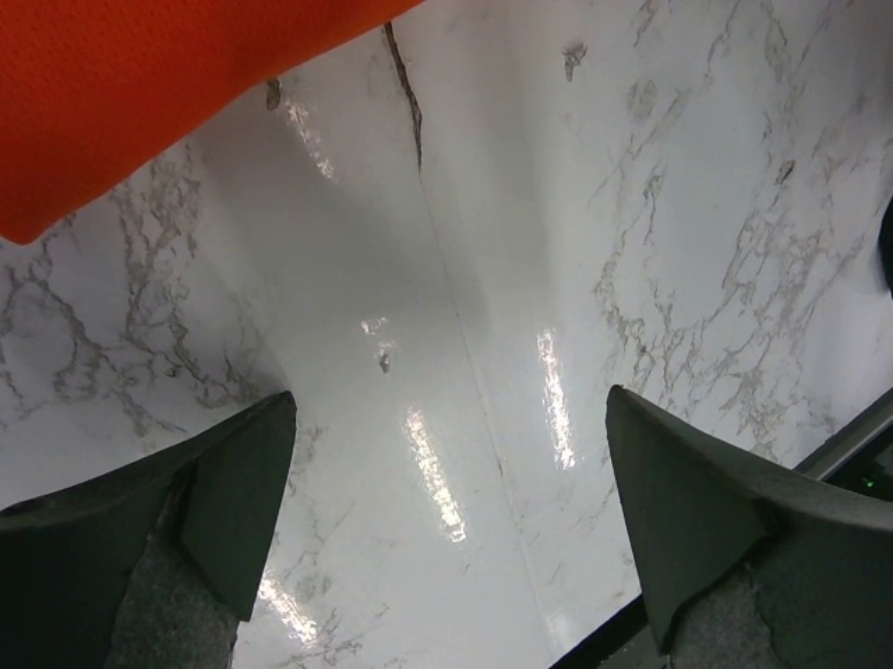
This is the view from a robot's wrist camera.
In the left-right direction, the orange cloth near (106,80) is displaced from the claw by 5 centimeters to the left.
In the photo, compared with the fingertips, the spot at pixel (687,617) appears lower.
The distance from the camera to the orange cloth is 8 centimeters.
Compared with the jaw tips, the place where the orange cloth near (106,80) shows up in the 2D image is higher.
